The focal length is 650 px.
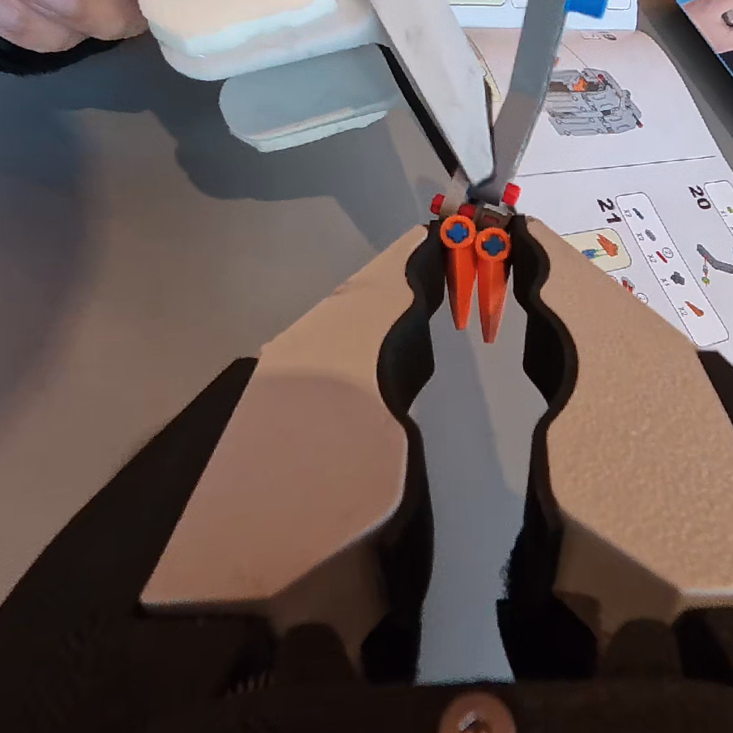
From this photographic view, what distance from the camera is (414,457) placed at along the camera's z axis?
0.08 m

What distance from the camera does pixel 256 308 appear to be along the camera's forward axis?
0.659 ft

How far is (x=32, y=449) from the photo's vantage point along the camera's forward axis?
17.6 cm

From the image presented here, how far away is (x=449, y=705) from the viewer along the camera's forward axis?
56 millimetres

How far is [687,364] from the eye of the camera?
87mm

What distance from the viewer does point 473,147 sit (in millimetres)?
134

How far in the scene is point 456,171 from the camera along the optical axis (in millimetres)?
143

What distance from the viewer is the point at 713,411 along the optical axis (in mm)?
79
